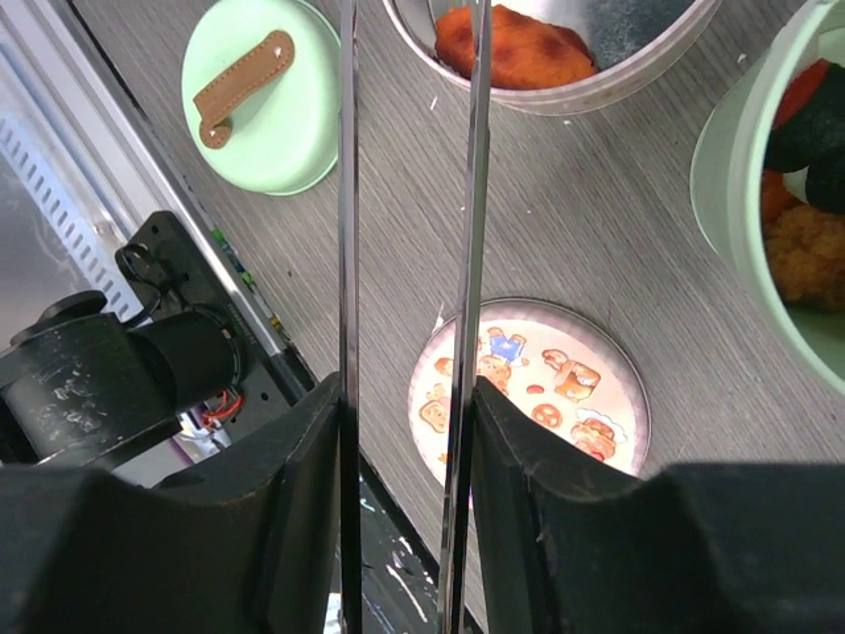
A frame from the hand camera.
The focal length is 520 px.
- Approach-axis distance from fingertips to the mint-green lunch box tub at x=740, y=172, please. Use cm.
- 0.6 cm
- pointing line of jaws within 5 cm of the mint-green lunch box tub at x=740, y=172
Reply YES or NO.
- NO
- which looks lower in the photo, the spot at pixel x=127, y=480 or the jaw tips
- the spot at pixel x=127, y=480
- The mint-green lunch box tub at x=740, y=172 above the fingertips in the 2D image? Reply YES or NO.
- YES
